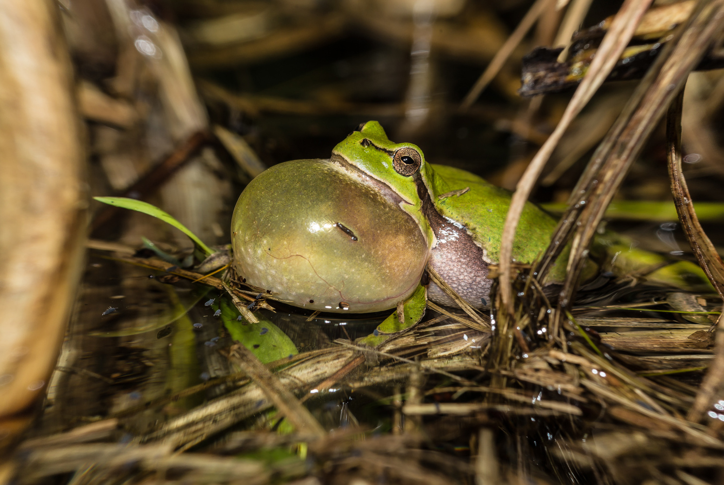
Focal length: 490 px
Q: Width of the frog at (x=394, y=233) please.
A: 2.2 centimetres
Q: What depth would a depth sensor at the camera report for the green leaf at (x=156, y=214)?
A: 5.7 centimetres
